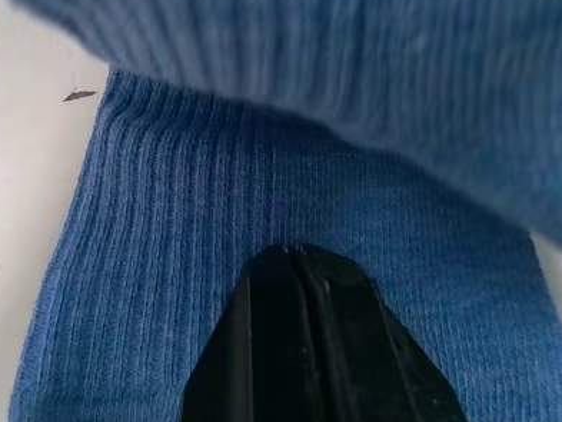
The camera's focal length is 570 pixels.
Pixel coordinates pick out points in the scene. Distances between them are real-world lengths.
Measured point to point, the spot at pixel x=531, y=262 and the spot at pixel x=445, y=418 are 0.045 meters apart.
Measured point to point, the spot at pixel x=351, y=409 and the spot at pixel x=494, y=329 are 0.043 meters apart.
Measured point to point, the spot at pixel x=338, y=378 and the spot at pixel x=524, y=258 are 0.051 meters apart.
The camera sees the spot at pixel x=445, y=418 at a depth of 0.064 meters.
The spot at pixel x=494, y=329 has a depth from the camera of 0.093 meters.
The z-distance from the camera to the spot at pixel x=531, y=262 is 0.099 meters.
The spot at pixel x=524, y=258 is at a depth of 0.099 meters.
